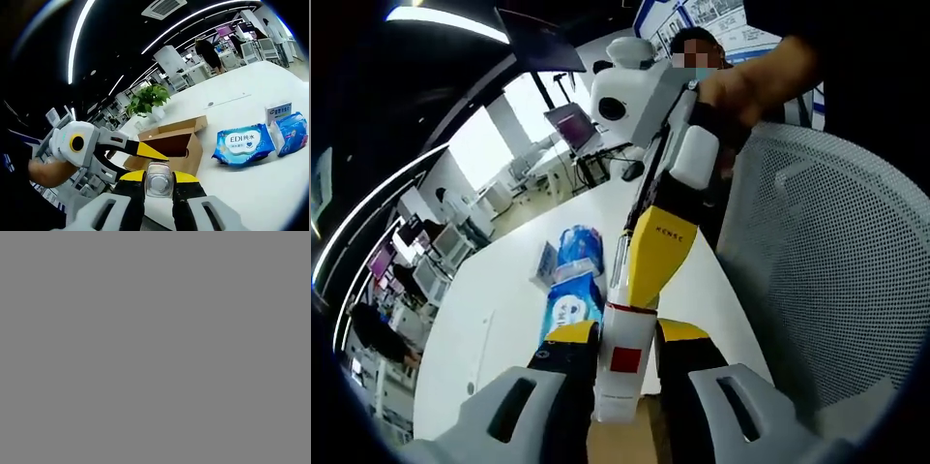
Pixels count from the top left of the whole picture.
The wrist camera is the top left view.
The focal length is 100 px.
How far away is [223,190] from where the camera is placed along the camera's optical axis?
0.171 metres

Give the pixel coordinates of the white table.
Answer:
(251, 187)

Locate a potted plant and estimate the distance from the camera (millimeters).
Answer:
(149, 102), 756 millimeters

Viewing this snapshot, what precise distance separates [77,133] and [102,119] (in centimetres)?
634.1

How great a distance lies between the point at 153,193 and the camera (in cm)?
8.4

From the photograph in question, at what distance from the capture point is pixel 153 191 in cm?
8.4

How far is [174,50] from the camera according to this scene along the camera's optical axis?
472.8 centimetres

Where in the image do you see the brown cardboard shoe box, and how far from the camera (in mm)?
[179,143], 348 mm

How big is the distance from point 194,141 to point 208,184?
0.435 ft

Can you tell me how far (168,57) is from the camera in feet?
15.507

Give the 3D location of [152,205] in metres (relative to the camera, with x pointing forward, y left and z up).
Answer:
(0.253, 0.022, -0.267)

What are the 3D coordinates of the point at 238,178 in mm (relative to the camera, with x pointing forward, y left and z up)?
(167, -197, -135)

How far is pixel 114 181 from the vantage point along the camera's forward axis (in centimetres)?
12.8

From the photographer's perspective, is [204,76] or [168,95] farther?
[204,76]

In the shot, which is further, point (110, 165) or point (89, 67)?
point (89, 67)

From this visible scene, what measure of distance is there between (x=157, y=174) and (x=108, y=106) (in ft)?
20.848

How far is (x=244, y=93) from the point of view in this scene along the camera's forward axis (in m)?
0.380

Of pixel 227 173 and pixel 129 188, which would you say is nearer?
pixel 129 188

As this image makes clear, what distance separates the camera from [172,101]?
3.607 ft

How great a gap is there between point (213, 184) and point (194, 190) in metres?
0.213
